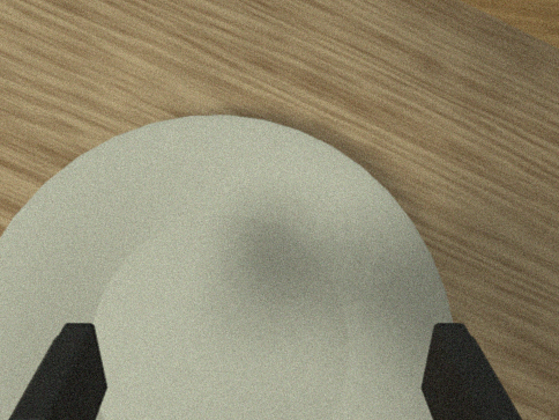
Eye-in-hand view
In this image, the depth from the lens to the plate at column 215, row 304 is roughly 19.9 centimeters.
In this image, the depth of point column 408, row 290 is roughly 20.9 centimeters.
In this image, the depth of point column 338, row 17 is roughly 26.0 centimeters.
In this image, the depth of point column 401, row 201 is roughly 23.9 centimeters.
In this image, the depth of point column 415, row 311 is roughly 20.7 centimeters.
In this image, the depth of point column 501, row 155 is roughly 26.2 centimeters.
